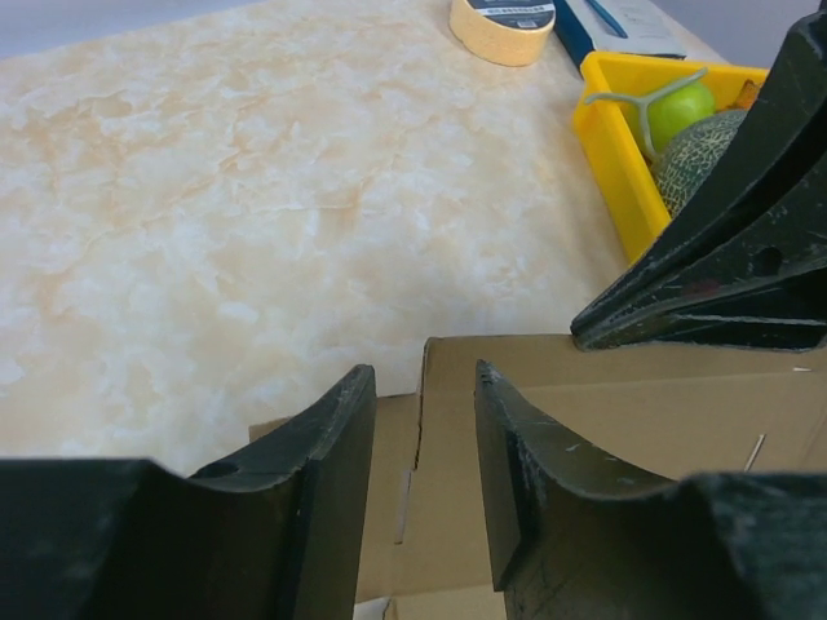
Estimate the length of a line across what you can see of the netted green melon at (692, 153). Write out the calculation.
Real size ≈ 7.3 cm
Edge pixels: (661, 195), (724, 111)
Size in the image = √((724 - 661)² + (195 - 111)²) = 105 px
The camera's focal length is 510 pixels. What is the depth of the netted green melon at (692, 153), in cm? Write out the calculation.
Distance = focal length × real size / size in the image = 510 × 7.3 / 105 = 35.5 cm
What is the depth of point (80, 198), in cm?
34.1
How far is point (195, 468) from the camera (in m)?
0.276
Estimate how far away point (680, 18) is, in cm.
67.6
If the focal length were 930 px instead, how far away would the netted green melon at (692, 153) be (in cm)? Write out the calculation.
Distance = focal length × real size / size in the image = 930 × 7.3 / 105 = 64.7 cm
